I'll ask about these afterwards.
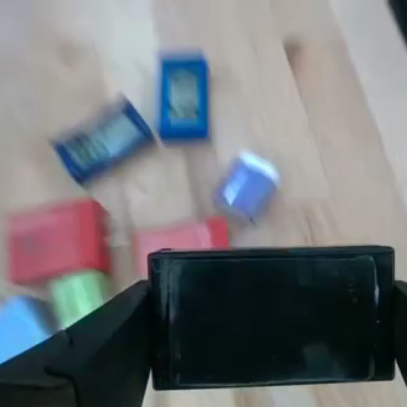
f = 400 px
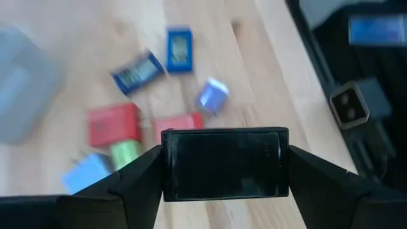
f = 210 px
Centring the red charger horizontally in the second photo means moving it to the right.
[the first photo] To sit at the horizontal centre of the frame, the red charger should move right.
